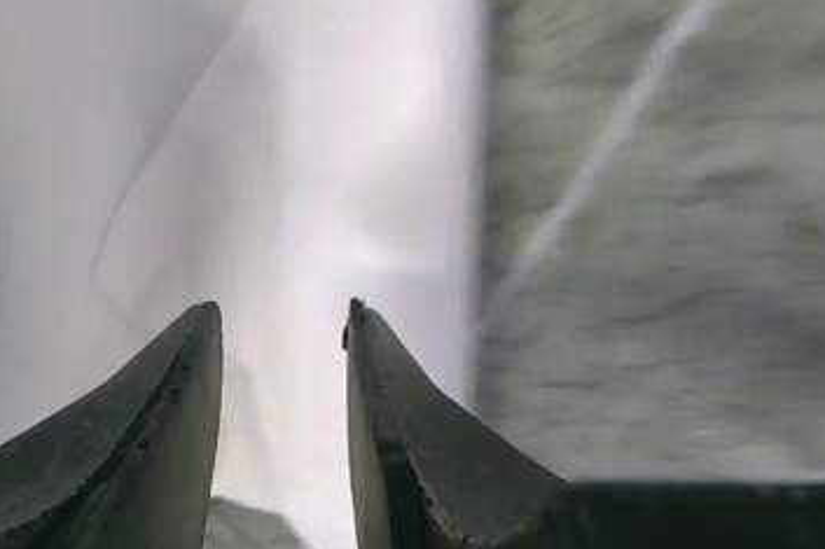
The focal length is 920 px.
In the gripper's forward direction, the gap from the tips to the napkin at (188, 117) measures 7.0 cm.
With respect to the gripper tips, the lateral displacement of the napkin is 2.4 cm left.
